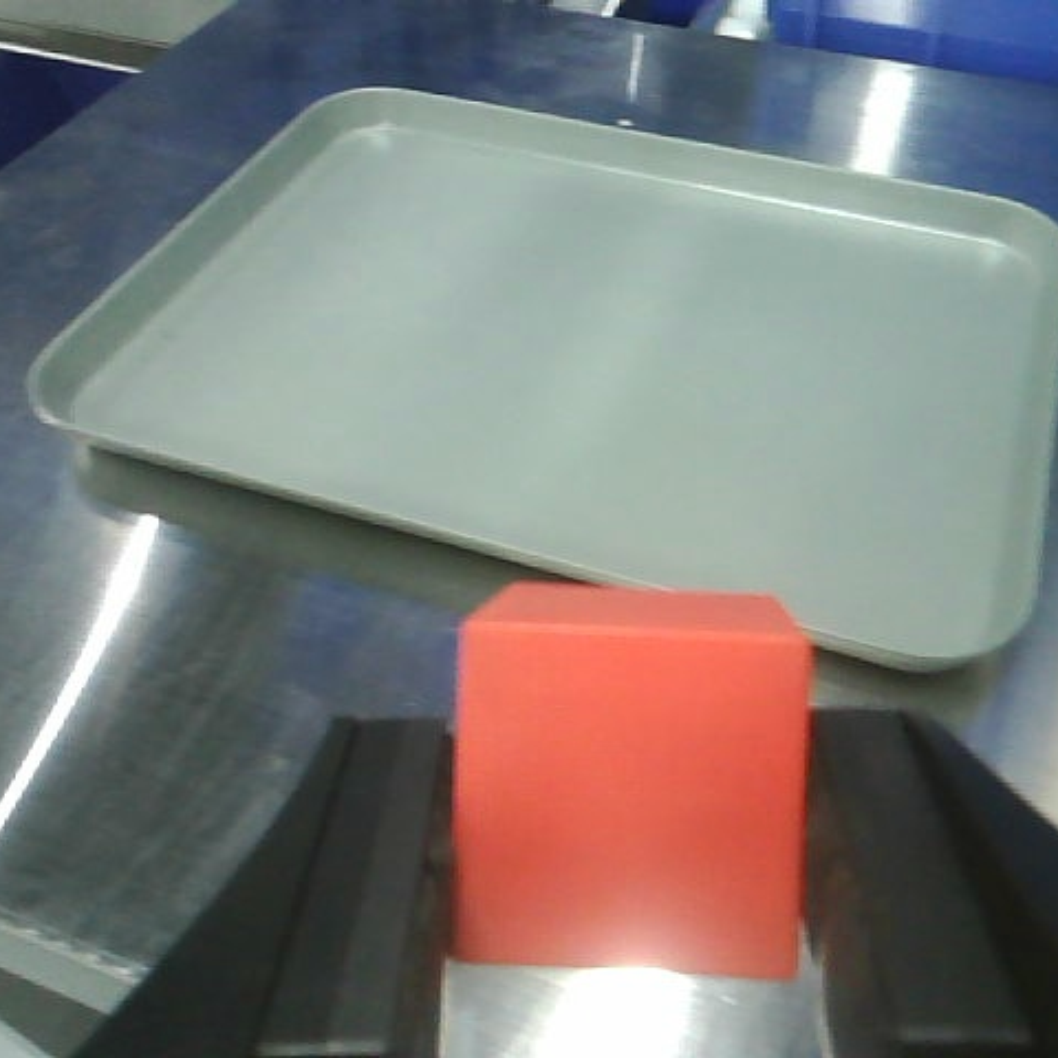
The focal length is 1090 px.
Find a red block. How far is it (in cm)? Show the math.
Pixel: (633, 721)
Edge pixels: (620, 965), (640, 590)
Size in pixels = sqrt((640 - 620)**2 + (965 - 590)**2) = 376 px
True size ~ 3.6 cm
Distance from the camera = focal length * true size / size in pixels = 1090 * 3.6 / 376 = 10.4 cm
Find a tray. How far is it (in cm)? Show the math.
Pixel: (554, 342)
Edge pixels: (184, 221), (1049, 460)
Size in pixels = sqrt((1049 - 184)**2 + (460 - 221)**2) = 897 px
True size ~ 34.0 cm
Distance from the camera = focal length * true size / size in pixels = 1090 * 34.0 / 897 = 41.3 cm
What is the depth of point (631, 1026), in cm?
26.5
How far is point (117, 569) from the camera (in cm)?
35.6
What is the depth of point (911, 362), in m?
0.399
